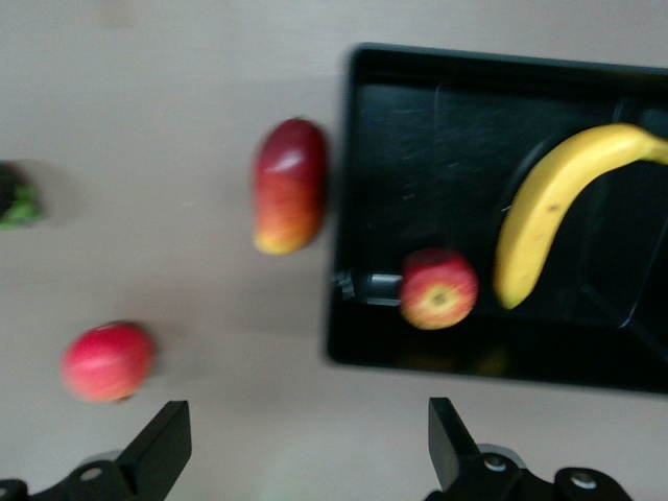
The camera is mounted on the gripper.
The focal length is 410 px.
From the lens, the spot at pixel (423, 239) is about 39.9 cm away.
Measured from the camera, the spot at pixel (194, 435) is 50.6 cm away.
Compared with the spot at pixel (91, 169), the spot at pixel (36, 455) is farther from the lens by 14.6 cm.
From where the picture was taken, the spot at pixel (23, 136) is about 38.1 cm away.
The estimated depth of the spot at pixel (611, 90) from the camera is 33.4 cm.
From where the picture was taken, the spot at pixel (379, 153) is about 37.0 cm away.
